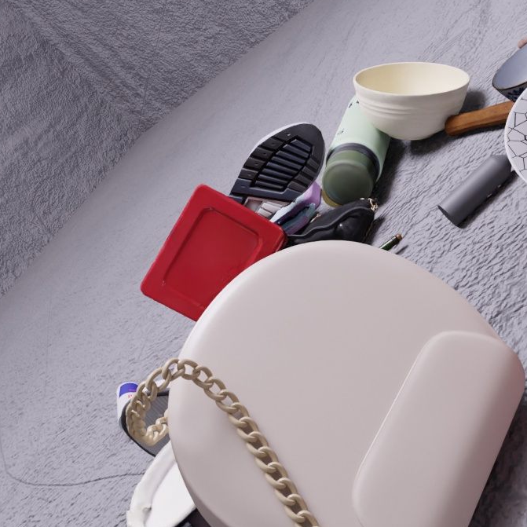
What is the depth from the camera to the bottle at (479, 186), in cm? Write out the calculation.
Edge pixels: (446, 217), (507, 158)
Physical span across the view ≈ 8.7 cm
Span in pixels = √((507 - 446)² + (217 - 158)²) = 85 px
Focal length ≈ 720 px
Depth = focal length · physical span / span in pixels = 720 · 8.7 / 85 = 73.7 cm
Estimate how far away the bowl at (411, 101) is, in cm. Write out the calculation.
Edge pixels: (353, 84), (468, 84)
Physical span across the view ≈ 15.3 cm
Span in pixels = 468 - 353 = 115 px
Depth = focal length · physical span / span in pixels = 720 · 15.3 / 115 = 95.8 cm
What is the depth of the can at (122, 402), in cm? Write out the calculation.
Edge pixels: (133, 382), (121, 427)
Physical span across the view ≈ 6.2 cm
Span in pixels = √((133 - 121)² + (427 - 382)²) = 47 px
Depth = focal length · physical span / span in pixels = 720 · 6.2 / 47 = 95.0 cm
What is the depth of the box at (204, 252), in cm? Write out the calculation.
Edge pixels: (245, 206), (182, 315)
Physical span across the view ≈ 15.6 cm
Span in pixels = √((245 - 182)² + (315 - 206)²) = 126 px
Depth = focal length · physical span / span in pixels = 720 · 15.6 / 126 = 89.1 cm
